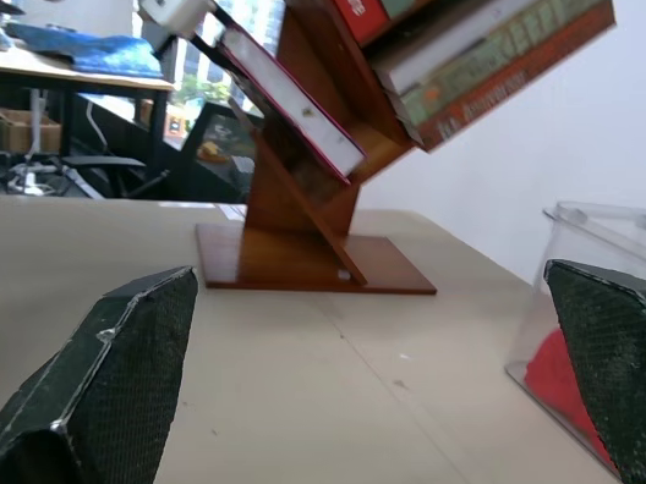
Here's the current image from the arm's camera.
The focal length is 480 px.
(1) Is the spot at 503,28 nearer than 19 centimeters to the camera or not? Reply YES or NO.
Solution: NO.
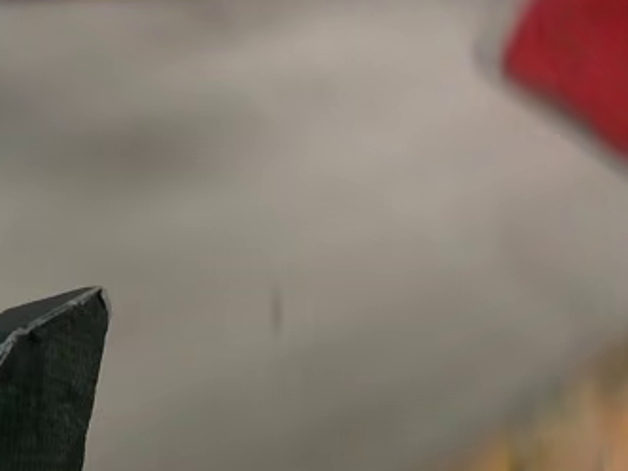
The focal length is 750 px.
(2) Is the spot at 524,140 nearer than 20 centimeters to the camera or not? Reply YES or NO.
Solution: NO.
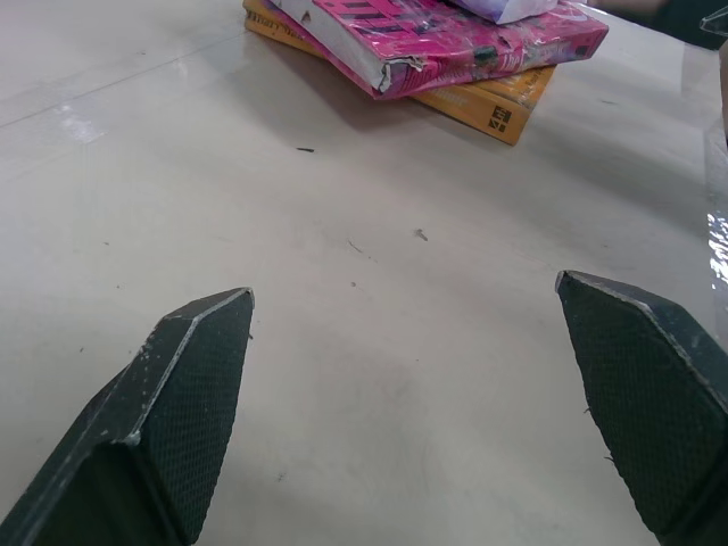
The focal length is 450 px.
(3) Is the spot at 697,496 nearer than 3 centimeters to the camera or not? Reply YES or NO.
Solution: NO.
